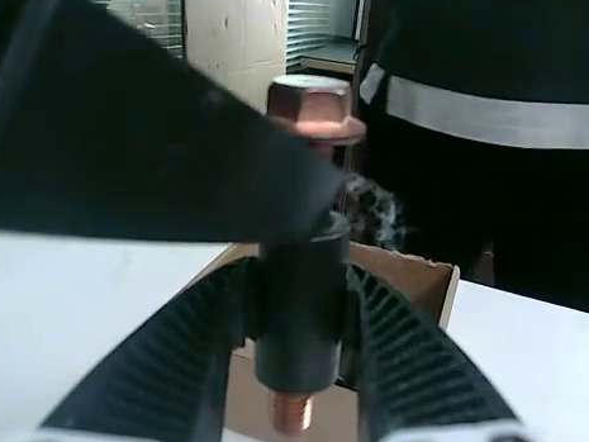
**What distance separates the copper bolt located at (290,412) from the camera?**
139 mm

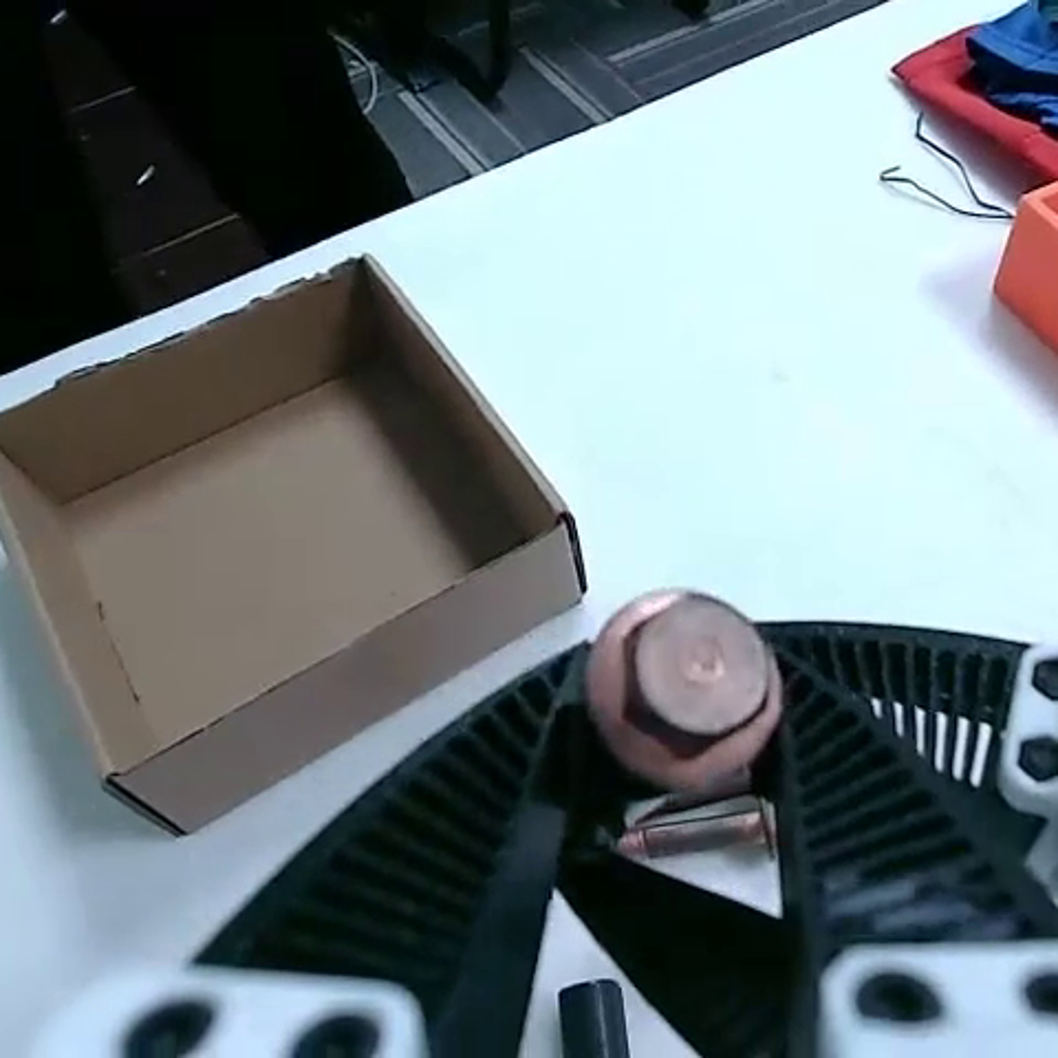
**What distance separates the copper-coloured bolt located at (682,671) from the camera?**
109 mm

